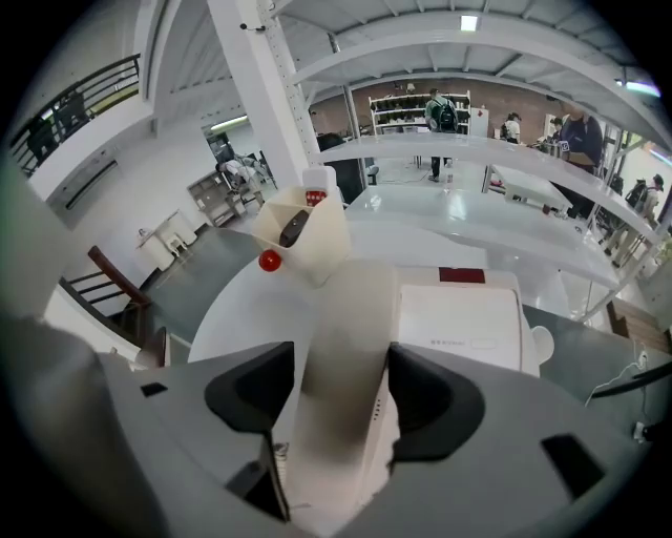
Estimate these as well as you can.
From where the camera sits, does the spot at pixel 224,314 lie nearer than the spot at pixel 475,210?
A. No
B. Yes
B
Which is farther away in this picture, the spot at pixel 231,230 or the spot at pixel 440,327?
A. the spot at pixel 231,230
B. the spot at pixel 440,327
A
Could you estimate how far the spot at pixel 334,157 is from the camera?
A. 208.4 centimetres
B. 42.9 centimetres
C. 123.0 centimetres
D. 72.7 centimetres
D
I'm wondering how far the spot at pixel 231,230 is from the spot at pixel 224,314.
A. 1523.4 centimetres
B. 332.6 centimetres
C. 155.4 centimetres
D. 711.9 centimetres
B
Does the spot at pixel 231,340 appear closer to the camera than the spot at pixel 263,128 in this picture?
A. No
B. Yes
B
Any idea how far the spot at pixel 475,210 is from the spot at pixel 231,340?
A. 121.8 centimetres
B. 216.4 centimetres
A
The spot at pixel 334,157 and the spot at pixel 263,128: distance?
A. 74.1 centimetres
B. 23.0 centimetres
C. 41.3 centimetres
C
